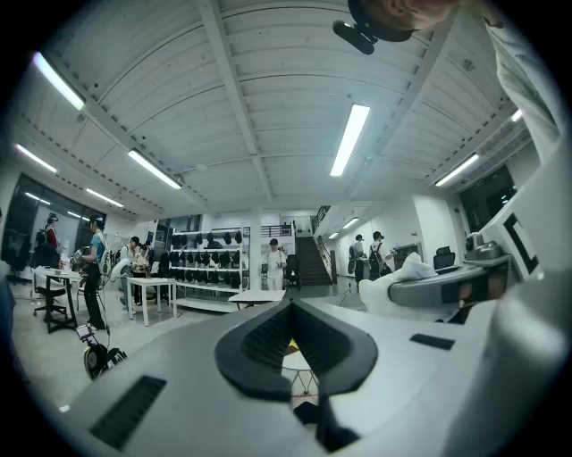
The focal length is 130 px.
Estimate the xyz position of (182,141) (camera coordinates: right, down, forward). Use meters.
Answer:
(-1.582, -1.337, 1.527)

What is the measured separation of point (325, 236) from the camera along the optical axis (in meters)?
5.486

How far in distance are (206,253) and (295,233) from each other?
3.655 meters

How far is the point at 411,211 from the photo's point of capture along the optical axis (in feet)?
7.773

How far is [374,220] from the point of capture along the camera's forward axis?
384.0 cm

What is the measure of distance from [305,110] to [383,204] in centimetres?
334.7

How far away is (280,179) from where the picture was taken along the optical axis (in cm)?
275.7

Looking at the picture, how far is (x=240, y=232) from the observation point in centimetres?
268.4

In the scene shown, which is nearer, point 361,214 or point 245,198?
point 245,198

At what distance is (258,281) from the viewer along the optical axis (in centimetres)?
287.8

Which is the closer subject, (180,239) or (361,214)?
(180,239)

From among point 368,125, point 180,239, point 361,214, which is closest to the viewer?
point 368,125

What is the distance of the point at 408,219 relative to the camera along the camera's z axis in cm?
245.9

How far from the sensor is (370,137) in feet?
5.414

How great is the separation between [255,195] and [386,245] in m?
3.852

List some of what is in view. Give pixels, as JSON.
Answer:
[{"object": "white wrapper", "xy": [408, 268]}]

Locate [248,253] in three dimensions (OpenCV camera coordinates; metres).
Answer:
(-0.929, 0.592, 3.114)

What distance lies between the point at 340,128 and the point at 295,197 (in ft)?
6.427
